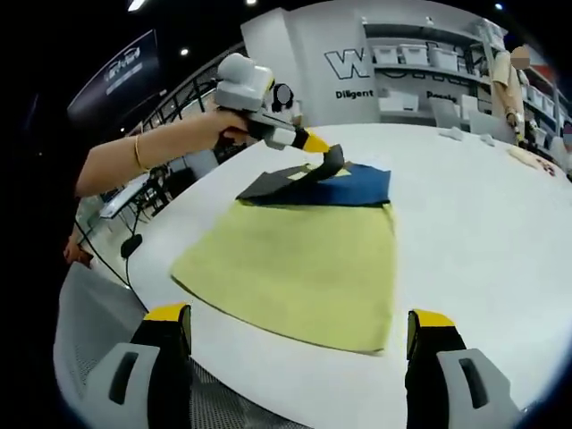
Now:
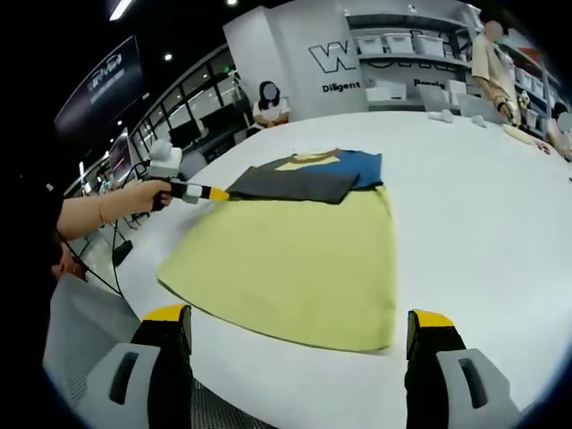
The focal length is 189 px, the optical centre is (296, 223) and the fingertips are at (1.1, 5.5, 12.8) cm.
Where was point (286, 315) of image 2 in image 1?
[292, 316]
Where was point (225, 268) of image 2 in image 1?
[238, 269]
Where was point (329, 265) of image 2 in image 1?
[335, 273]
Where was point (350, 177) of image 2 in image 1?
[360, 191]
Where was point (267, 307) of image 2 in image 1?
[275, 307]
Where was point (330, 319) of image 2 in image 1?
[333, 322]
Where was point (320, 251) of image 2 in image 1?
[328, 260]
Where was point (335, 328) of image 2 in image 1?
[338, 330]
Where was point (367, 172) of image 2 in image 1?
[376, 189]
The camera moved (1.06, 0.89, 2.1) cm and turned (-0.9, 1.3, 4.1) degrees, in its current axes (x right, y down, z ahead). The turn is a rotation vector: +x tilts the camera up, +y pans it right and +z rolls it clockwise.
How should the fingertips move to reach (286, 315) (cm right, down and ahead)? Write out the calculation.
Match in image 1: (292, 316)
Lens distortion: too large to triangulate
Depth ≈ 16.7 cm
Right of the camera ≈ -1.0 cm
Down from the camera ≈ 8.9 cm
From the fingertips = (right, down, depth) - fingertips = (-1.0, 8.9, 16.7) - (1.1, 5.5, 12.8) = (-2.1, 3.4, 3.9) cm
Between the fingers? no
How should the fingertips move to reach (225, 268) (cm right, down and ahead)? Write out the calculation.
Match in image 1: (238, 269)
Lens distortion: too large to triangulate
Depth ≈ 24.0 cm
Right of the camera ≈ -9.7 cm
Down from the camera ≈ 6.1 cm
From the fingertips = (right, down, depth) - fingertips = (-9.7, 6.1, 24.0) - (1.1, 5.5, 12.8) = (-10.8, 0.6, 11.2) cm
Between the fingers? no
